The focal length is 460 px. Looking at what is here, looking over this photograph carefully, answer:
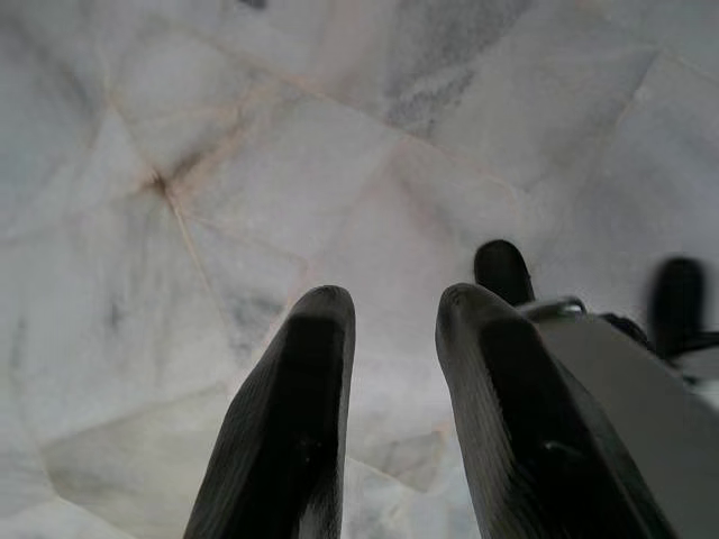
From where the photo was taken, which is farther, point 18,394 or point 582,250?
point 18,394

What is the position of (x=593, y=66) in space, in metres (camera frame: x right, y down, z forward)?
(0.316, -0.280, 0.621)

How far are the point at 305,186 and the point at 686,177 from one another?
0.532 m

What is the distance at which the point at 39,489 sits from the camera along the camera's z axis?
76.3cm

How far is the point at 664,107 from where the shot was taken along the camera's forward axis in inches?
24.26

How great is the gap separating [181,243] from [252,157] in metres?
0.171

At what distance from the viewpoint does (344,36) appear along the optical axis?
2.142 feet

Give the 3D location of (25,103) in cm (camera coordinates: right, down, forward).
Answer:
(-54.5, -26.8, 72.6)

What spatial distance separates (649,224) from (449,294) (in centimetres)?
65.7

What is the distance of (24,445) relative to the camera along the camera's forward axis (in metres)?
0.758

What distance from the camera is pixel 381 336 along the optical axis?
67.5 centimetres

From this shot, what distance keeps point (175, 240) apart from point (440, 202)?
1.328 ft

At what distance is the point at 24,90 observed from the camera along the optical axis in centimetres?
72.8

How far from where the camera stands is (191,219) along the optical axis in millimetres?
691

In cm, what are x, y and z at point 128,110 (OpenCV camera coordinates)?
(-36.2, -24.6, 69.5)

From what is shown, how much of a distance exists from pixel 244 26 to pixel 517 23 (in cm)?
39.2

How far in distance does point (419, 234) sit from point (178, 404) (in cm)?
46.4

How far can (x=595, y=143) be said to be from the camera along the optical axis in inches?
24.70

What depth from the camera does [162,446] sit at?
0.728 m
